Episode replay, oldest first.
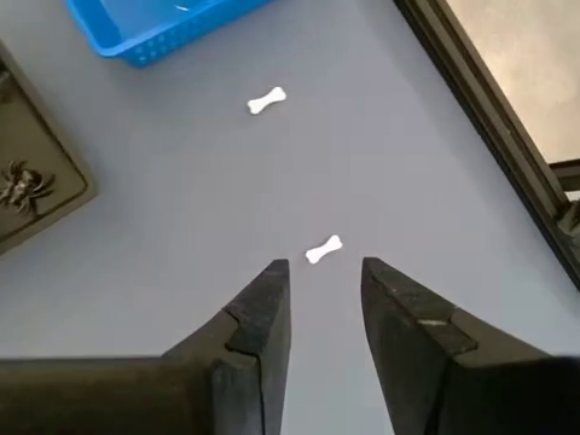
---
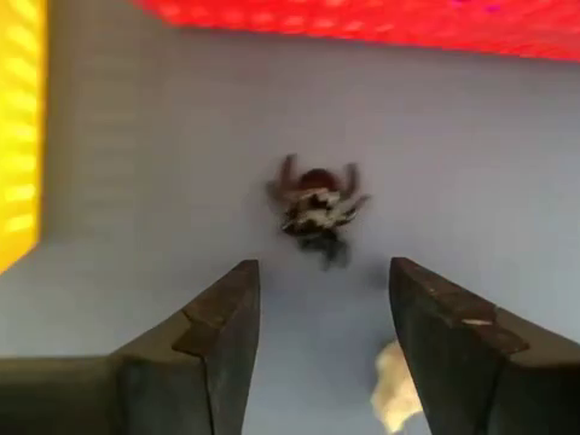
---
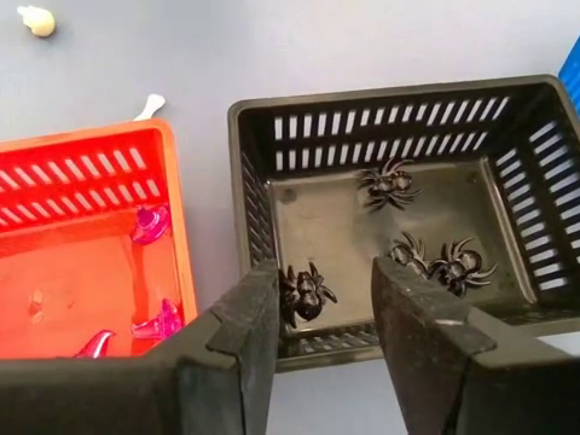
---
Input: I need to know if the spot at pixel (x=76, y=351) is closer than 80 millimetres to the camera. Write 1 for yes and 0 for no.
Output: 0
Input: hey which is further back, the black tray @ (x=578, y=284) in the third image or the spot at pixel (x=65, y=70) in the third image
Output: spot at pixel (x=65, y=70) in the third image
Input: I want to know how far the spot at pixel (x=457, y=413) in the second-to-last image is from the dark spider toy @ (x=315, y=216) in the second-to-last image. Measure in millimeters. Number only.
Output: 56
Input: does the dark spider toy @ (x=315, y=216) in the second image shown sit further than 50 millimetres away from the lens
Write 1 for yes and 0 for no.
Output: 1
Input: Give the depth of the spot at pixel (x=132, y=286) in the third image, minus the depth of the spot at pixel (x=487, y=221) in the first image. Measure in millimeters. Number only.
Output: -94
